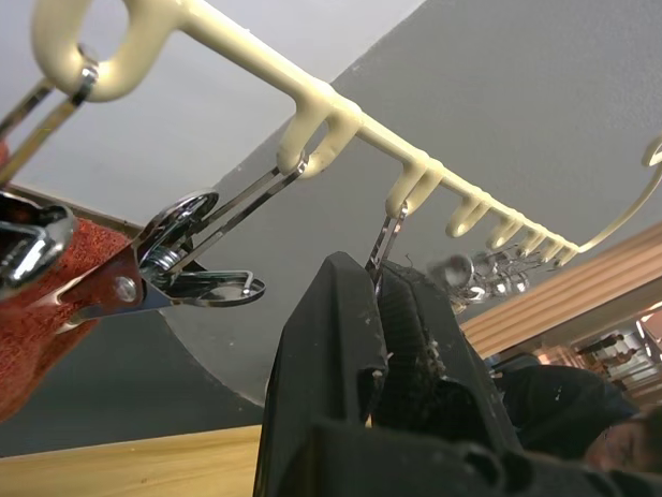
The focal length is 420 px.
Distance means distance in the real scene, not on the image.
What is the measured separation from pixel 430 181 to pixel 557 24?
28.70 inches

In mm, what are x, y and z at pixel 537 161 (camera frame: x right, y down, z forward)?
(344, -145, 708)

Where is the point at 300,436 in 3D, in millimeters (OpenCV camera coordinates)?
(-4, 28, 62)

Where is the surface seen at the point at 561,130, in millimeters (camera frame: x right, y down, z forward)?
(373, -191, 683)

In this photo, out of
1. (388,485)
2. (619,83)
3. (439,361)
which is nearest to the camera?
(388,485)

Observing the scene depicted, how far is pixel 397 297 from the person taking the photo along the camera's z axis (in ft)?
0.265

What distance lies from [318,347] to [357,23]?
2.869 ft

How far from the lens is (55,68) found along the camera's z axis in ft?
0.286

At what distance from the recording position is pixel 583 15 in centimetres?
64.9

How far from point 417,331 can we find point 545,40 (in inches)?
30.66

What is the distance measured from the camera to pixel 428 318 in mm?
74

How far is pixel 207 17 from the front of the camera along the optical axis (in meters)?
0.081

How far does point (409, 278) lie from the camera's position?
0.085 metres

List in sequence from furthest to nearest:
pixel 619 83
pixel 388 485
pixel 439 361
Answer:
1. pixel 619 83
2. pixel 439 361
3. pixel 388 485

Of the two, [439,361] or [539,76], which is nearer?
[439,361]

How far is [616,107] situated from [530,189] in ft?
0.551

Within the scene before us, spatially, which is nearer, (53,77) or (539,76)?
(53,77)

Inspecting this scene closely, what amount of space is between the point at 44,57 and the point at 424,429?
102 millimetres

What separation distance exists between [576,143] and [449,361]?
737 mm

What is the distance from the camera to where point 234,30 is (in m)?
0.083

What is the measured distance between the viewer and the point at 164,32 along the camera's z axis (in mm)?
84

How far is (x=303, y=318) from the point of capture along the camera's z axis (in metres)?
0.075

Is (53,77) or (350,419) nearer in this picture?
(350,419)
